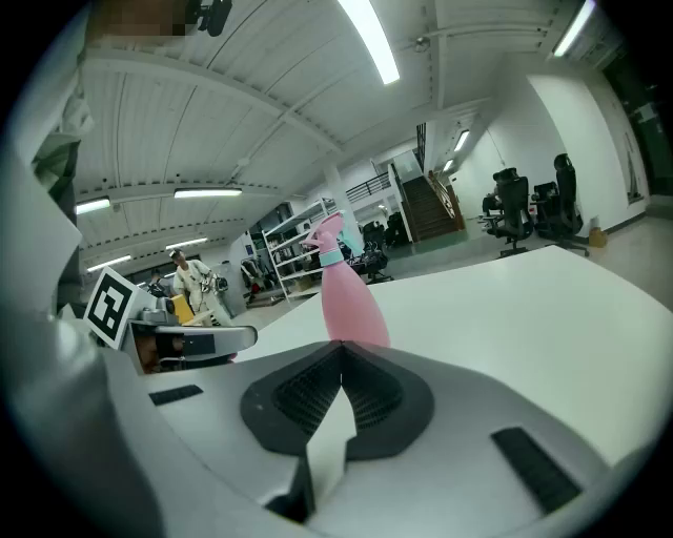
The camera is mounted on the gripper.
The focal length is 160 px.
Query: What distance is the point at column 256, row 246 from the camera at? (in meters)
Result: The depth is 4.961 meters.
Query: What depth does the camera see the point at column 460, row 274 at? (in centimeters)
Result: 34.1 centimeters.
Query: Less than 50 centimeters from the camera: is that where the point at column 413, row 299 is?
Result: Yes.
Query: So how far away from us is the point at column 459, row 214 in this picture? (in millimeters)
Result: 3395 millimeters.
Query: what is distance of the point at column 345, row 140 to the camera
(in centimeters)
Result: Roughly 259.3 centimeters from the viewpoint.
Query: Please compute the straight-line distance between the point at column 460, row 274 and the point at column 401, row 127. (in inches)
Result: I get 129.2 inches.
